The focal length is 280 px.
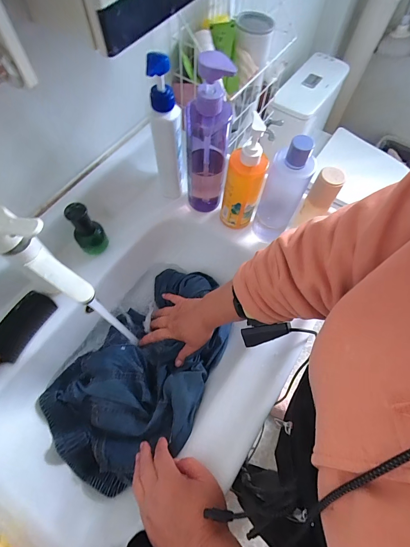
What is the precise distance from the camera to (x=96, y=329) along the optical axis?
545 mm

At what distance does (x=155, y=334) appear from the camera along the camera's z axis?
52.7 centimetres

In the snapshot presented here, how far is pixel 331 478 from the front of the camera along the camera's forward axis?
213 millimetres

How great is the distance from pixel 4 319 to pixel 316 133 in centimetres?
131.3

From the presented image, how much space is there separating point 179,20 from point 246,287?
46.3 cm

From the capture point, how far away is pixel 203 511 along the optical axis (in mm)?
311

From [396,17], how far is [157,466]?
1.568 m

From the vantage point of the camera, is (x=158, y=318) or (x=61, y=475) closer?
(x=61, y=475)

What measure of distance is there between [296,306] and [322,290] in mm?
49

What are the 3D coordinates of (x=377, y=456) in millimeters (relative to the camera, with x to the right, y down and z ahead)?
(116, 124, 190)

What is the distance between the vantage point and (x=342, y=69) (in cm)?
103.2

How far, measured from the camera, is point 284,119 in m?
0.898

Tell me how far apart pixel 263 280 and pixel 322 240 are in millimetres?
95

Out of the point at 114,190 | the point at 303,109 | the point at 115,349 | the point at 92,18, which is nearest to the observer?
the point at 92,18

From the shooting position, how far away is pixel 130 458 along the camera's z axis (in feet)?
1.336

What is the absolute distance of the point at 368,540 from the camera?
0.168 meters

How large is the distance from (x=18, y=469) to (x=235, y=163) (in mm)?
547

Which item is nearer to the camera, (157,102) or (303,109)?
(157,102)

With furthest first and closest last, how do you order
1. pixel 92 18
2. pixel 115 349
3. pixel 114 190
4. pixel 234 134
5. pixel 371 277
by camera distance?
pixel 234 134 → pixel 114 190 → pixel 115 349 → pixel 92 18 → pixel 371 277

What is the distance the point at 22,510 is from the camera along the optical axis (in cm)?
36.9

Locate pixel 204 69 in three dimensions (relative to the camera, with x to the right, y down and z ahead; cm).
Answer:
(0.0, -25.2, 34.9)

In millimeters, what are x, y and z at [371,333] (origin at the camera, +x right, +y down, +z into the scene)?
(134, 49, 227)

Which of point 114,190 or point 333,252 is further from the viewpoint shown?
point 114,190
